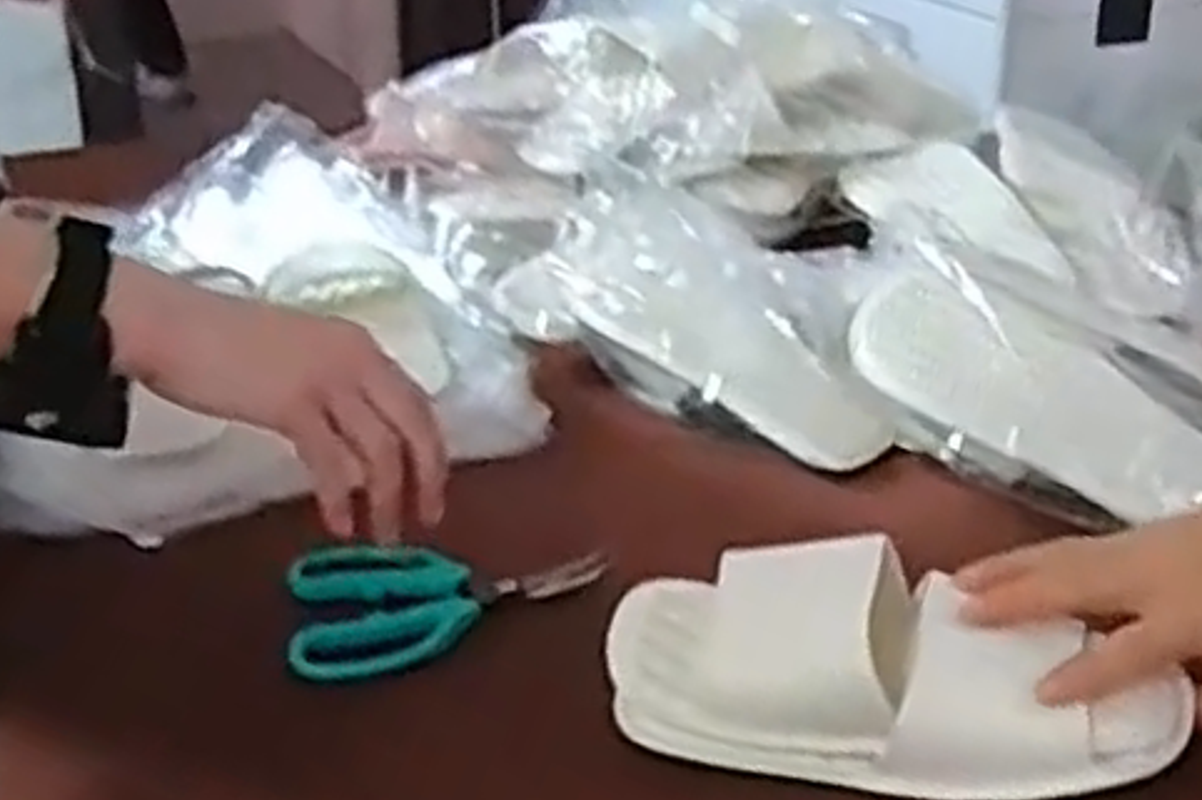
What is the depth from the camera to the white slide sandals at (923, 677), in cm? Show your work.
Opposite edges: (609, 622), (1193, 714)
Physical span across the view ≈ 24.5 cm
Span in the image = √((1193 − 609)² + (714 − 622)²) = 591 px
Focal length ≈ 1510 px
Depth = focal length × physical span ÷ span in the image = 1510 × 24.5 ÷ 591 = 62.6 cm
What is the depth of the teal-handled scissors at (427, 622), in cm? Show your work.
Opposite edges: (285, 575), (603, 575)
Physical span across the view ≈ 15.0 cm
Span in the image = 603 − 285 = 318 px
Depth = focal length × physical span ÷ span in the image = 1510 × 15.0 ÷ 318 = 71.2 cm
